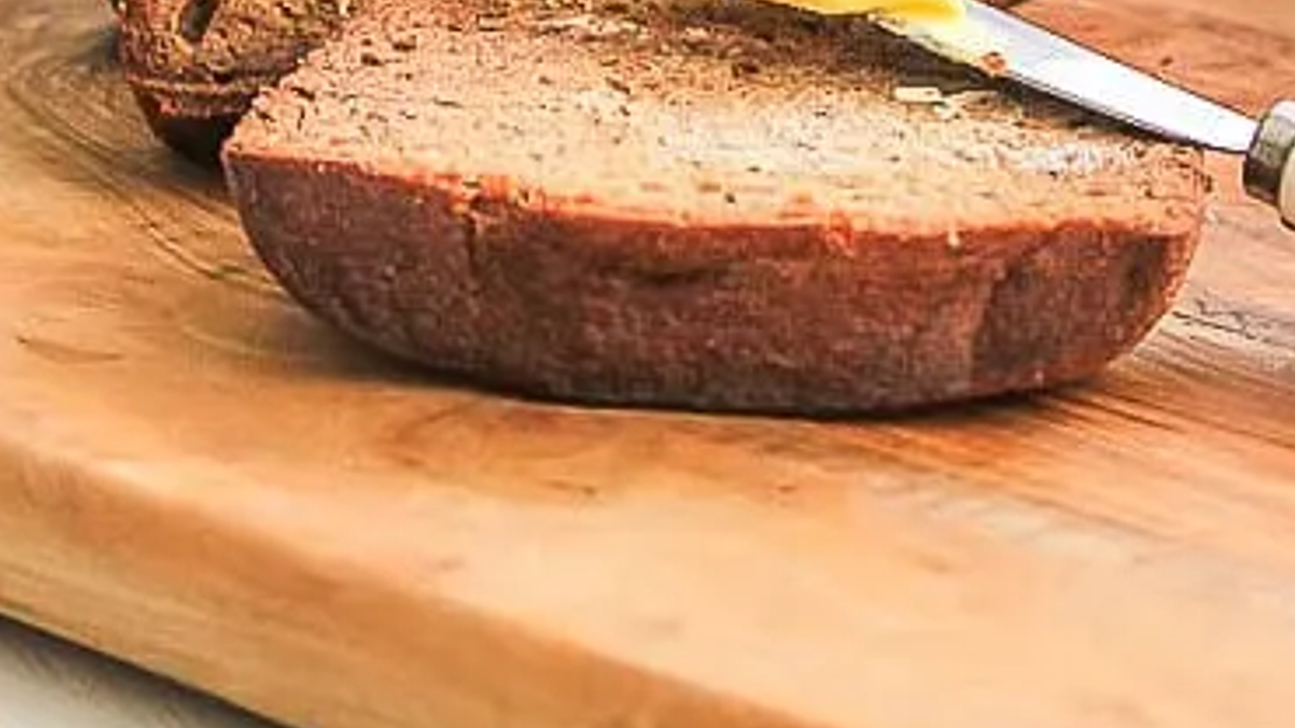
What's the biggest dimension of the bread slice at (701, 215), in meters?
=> roughly 0.109 meters
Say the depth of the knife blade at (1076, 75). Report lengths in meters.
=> roughly 0.752 meters
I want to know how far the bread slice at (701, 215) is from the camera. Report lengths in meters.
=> roughly 0.709 meters
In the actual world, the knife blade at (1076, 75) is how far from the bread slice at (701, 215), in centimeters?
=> roughly 6.3 centimeters
